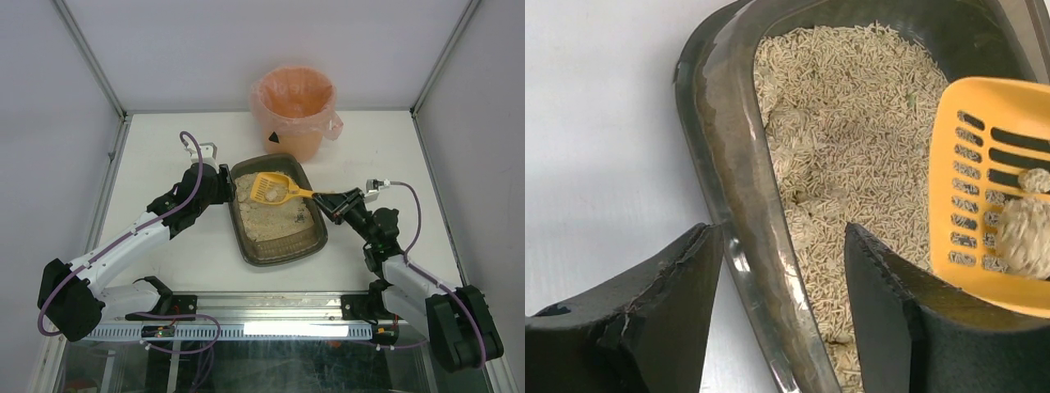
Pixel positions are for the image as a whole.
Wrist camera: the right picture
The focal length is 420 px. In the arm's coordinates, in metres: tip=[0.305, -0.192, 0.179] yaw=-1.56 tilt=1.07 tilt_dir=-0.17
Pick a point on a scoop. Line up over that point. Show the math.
Scoop: at (1020, 189)
Spot straight below the gripper: (731, 238)
Gap right in the picture ~ 0.124 m
Gap up in the picture ~ 0.023 m
Picture right, in the arm's axes = (cos(yaw), sin(yaw)) = (cos(-1.56), sin(-1.56)) = (0.011, -1.000)
Picture up, in the arm's axes = (-sin(yaw), cos(yaw)) = (1.000, 0.011)
Move = gap right * picture right + gap up * picture up = 0.124 * (0.011, -1.000) + 0.023 * (1.000, 0.011) = (0.024, -0.124) m
Goal = tip + move = (0.305, -0.192) + (0.024, -0.124) = (0.329, -0.316) m
Length of the move = sqrt(0.024**2 + (-0.124)**2) = 0.126 m
Lined up already (within 0.02 m)? 0.126 >= 0.02, so no
